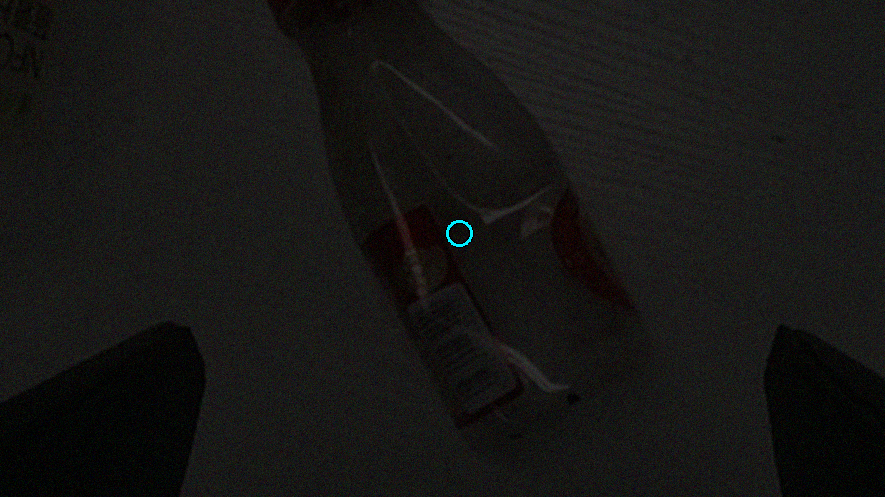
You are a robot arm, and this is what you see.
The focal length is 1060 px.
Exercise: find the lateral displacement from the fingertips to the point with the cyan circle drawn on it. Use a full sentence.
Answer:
Lining my fingers up with the point with the cyan circle drawn on it takes a sideways move of 0.011 metres to the left.
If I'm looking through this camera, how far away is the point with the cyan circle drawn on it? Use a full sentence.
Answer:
The camera depth at the point with the cyan circle drawn on it is 0.268 metres.
